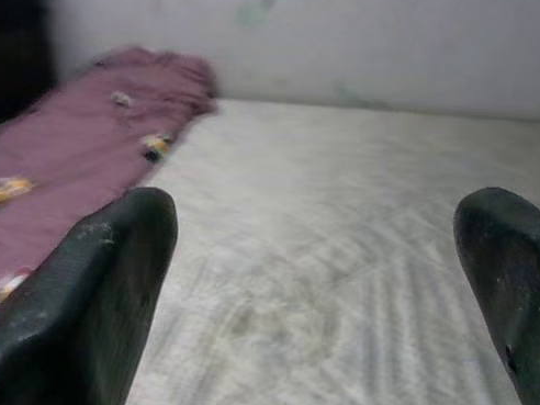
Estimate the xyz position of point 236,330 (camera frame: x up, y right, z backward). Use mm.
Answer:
(-173, -45, -611)

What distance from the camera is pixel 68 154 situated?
1.01 meters

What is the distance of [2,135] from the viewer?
1092mm

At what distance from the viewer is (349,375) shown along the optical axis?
0.55 meters

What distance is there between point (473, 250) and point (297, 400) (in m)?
0.48

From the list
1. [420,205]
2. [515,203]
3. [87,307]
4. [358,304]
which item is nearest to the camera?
[87,307]

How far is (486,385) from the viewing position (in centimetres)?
53.5

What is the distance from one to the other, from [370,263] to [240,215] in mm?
262

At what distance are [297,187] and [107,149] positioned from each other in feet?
1.46

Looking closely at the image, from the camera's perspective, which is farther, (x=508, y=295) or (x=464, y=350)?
(x=464, y=350)

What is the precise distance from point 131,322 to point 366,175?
0.95 meters

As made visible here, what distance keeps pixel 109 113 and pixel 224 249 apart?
622 millimetres

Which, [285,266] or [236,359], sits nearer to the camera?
[236,359]

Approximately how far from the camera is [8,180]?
3.017ft

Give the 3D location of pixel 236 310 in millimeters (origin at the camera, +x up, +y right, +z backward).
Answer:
(-152, -48, -643)

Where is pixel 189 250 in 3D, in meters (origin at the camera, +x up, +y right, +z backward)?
(-0.081, -0.135, -0.760)

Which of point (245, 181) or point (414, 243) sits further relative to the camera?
point (245, 181)

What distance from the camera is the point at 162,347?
0.59 metres

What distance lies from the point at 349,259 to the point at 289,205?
0.624 ft

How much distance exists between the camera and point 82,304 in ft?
0.21

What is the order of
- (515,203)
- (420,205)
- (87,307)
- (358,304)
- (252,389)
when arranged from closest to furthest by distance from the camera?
(87,307) → (515,203) → (252,389) → (358,304) → (420,205)

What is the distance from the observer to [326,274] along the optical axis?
70.7cm

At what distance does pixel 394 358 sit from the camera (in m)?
0.57
